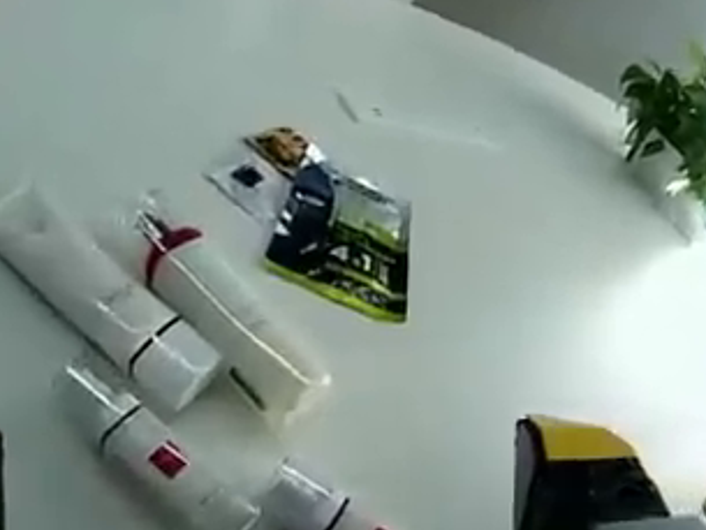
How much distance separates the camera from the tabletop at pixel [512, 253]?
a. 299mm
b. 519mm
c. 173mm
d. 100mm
b. 519mm
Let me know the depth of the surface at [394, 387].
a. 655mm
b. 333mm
b. 333mm
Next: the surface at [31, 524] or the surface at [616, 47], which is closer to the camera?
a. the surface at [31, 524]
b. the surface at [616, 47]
a. the surface at [31, 524]
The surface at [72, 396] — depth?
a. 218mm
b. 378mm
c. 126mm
a. 218mm
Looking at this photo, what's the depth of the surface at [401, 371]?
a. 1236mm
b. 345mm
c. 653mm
b. 345mm
